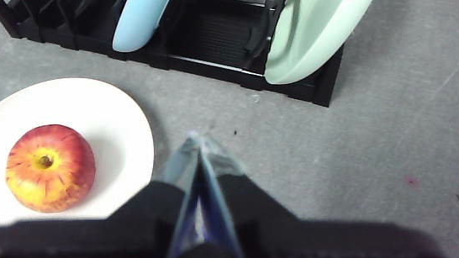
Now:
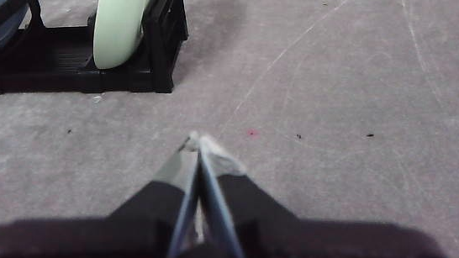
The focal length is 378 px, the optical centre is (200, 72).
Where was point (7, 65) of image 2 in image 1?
[172, 43]
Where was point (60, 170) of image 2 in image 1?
hidden
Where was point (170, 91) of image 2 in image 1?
[327, 105]
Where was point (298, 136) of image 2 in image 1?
[458, 197]
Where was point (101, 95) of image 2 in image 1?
[259, 93]
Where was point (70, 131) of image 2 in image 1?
[236, 133]
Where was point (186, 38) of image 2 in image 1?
hidden
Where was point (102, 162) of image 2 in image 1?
[270, 178]
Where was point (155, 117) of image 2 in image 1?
[315, 136]
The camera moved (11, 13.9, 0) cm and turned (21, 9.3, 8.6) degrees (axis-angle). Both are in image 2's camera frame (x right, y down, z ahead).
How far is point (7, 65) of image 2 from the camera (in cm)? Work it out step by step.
In image 1: (172, 43)
Lens distortion: small
With the camera's turn undone = (172, 43) rotated by (-21, -9.3, -8.6) degrees = (113, 196)
Disparity in y = 196 - 65 = 131 px
Pixels from centre = 196 - 72 = 124 px
Depth = (focal length * move down - pixels from centre * move ahead) / disparity = (378 * 13.9 - 124 * 0) / 131 = (5254.2 - 0) / 131 = 5254.2 / 131 = 40.1 cm
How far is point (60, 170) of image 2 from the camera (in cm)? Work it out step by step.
In image 1: hidden, so can't triangulate
Estimated depth: about 29.7 cm
